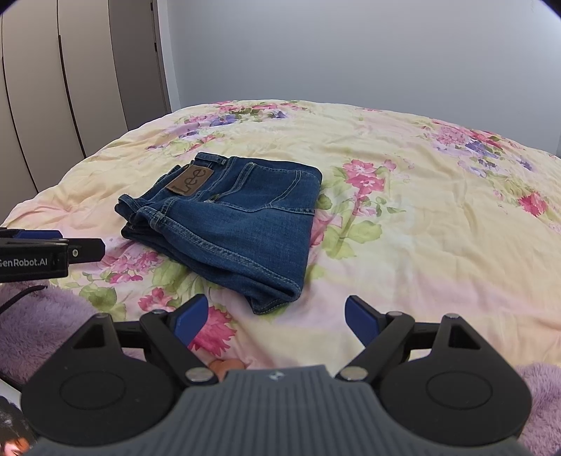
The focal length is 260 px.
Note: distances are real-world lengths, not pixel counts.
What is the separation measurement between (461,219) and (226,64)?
2.579 metres

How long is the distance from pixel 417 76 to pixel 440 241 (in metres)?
1.836

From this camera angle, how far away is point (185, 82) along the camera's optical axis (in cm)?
249.7

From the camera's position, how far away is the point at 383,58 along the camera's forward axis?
1.513 meters

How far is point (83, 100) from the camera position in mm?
1251

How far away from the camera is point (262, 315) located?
0.250 meters

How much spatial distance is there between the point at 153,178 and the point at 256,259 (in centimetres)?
34.5

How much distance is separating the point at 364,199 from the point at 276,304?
239 mm

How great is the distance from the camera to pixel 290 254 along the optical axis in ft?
0.905

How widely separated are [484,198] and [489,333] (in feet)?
1.020

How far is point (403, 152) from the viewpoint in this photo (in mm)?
537

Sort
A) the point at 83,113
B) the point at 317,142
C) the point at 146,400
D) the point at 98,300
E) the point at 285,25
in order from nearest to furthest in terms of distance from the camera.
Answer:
the point at 146,400, the point at 98,300, the point at 317,142, the point at 83,113, the point at 285,25

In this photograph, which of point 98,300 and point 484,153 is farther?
point 484,153

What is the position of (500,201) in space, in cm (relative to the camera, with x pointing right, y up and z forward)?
(44.2, 6.9, 38.0)

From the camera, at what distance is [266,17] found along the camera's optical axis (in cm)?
168.7

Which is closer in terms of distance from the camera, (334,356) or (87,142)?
(334,356)

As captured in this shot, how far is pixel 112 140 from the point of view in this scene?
159.5 cm

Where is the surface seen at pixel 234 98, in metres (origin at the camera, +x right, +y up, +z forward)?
(-0.434, 1.376, 2.364)

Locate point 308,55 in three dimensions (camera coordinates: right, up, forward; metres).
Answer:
(0.248, 1.478, 1.776)

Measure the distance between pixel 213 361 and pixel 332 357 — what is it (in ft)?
0.350

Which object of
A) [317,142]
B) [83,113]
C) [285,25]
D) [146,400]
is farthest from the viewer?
[285,25]

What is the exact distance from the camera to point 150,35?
1.948m

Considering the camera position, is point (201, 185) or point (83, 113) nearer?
point (201, 185)
